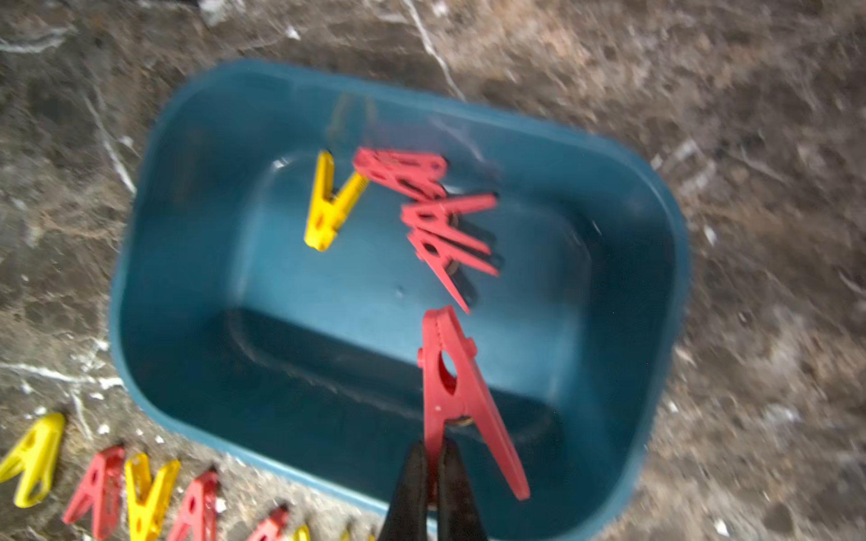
[request] Which is further into the scene, the red peg @ (410, 173) or the red clothespin @ (97, 492)?
[reply] That's the red clothespin.
[request] Looking at the red peg @ (410, 173), how wide is it? A rough figure will do.
[reply] roughly 2 cm
